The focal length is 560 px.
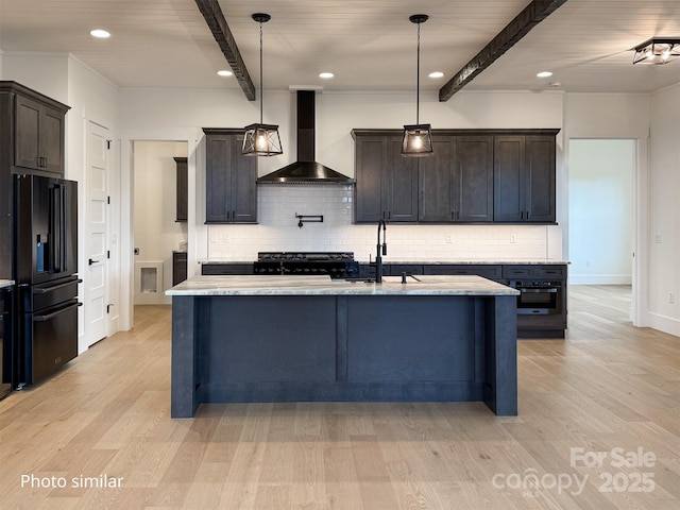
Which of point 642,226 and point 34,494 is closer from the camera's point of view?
point 34,494

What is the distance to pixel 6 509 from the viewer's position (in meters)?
2.44

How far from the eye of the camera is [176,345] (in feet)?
11.8

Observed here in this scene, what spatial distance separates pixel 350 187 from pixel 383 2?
2856mm

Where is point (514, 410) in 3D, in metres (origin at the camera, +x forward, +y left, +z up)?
(3.67, -1.15, -1.03)

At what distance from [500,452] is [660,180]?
5.16 meters

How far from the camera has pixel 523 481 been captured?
8.85ft

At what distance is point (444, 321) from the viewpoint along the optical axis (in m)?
3.90

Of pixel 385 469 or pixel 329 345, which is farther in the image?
pixel 329 345

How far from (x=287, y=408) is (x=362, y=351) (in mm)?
646

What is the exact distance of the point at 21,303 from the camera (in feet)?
13.8

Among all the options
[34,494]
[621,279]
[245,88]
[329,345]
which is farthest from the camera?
[621,279]

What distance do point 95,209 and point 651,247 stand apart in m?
6.56

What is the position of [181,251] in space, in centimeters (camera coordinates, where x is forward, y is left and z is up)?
(868, 247, 6)

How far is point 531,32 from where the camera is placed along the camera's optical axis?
475 centimetres

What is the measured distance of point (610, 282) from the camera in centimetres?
1159

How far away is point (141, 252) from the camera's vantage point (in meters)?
8.92

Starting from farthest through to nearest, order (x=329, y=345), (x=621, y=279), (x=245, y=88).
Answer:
(x=621, y=279)
(x=245, y=88)
(x=329, y=345)

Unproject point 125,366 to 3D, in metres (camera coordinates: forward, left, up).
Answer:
(5.02, 1.93, -1.00)

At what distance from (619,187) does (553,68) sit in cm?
685

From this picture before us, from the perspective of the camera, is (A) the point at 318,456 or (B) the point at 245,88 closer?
(A) the point at 318,456

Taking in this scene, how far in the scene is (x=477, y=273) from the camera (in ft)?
20.4

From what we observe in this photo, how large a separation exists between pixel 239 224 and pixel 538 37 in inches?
150
